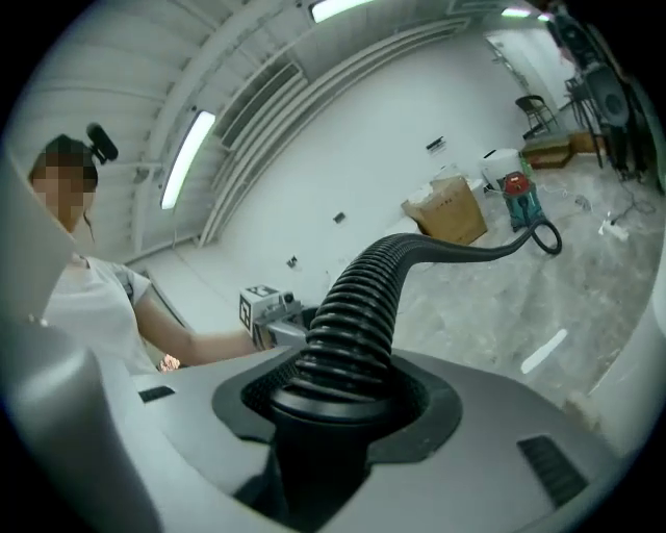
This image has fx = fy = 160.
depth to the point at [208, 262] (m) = 2.40
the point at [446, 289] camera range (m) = 1.21
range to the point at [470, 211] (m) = 1.22
